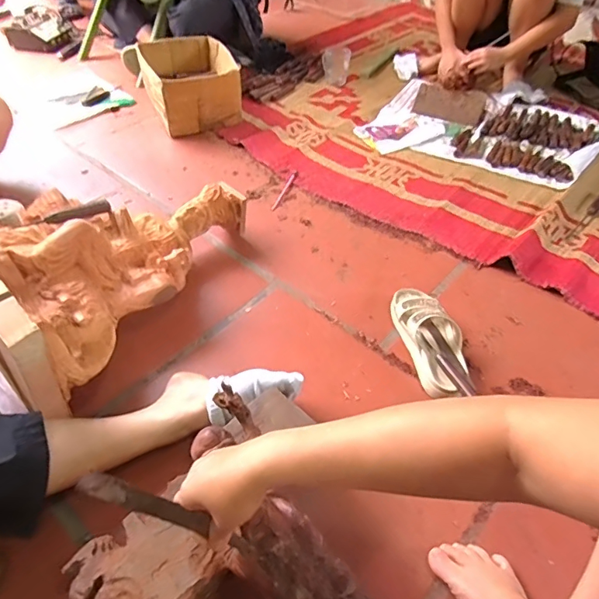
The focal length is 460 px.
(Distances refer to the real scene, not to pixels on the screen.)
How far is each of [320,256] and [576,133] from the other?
938 millimetres

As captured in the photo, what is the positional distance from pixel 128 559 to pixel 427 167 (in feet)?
3.620

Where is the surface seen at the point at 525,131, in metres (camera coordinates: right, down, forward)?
(0.663, -0.492, 1.356)

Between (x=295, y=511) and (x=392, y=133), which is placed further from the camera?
(x=392, y=133)

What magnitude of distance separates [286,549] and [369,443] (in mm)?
174

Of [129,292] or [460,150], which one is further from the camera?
[460,150]

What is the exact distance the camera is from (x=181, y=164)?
1228mm

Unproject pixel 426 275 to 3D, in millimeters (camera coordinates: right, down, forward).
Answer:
(261, -49, 954)

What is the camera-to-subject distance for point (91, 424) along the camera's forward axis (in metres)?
0.626

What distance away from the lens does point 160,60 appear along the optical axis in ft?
4.585

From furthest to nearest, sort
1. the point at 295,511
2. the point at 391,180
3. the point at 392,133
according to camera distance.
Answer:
the point at 392,133 → the point at 391,180 → the point at 295,511

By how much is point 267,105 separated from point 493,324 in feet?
3.245

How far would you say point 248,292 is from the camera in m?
0.921

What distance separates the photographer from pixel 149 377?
765mm

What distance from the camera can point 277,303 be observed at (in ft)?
2.944

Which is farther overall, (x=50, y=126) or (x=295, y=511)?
(x=50, y=126)

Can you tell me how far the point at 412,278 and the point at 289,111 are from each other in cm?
75.9

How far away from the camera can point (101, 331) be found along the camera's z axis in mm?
695

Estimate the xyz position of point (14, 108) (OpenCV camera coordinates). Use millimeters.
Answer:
(-862, -578, 1399)

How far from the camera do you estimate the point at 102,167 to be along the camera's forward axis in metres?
1.177

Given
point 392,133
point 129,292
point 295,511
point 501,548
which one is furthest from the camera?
point 392,133

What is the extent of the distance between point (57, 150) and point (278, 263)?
29.42 inches

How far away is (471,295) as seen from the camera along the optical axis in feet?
2.999
